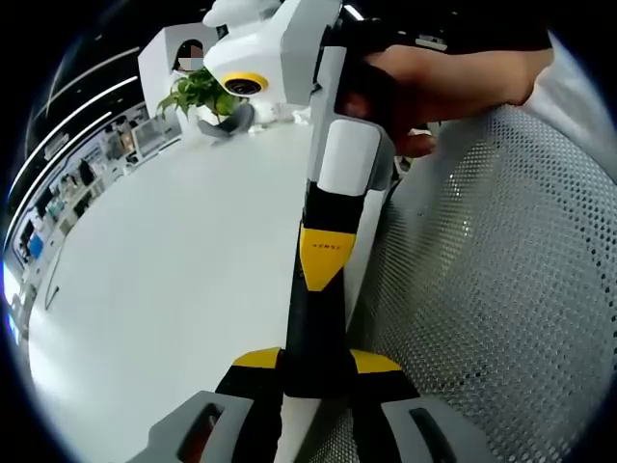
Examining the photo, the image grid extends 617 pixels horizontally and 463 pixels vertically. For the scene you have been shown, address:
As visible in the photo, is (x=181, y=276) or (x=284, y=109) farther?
(x=284, y=109)

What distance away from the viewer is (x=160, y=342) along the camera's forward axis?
124 mm

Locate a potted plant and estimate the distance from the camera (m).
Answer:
(198, 92), 0.389 m

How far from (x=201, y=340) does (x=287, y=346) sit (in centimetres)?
7.9

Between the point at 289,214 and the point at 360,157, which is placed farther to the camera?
the point at 289,214

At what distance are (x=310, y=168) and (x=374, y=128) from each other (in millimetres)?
30

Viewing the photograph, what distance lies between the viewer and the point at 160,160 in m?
0.495

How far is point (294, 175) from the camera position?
0.927ft

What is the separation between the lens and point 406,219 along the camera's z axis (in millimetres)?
180

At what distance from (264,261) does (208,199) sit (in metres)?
0.164

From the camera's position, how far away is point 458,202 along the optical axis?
0.387 feet

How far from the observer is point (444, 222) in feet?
0.420

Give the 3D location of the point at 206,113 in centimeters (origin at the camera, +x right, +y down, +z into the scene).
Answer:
(-37.0, -44.2, 48.8)

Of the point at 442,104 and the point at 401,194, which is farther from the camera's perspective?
the point at 401,194

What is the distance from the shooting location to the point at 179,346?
0.407ft

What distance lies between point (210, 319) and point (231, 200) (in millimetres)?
169

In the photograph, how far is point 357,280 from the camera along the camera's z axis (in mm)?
159

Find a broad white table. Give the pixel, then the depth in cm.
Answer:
(174, 260), 18.7 cm

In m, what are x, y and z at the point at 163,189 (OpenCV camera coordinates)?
(-0.324, -0.121, 0.321)
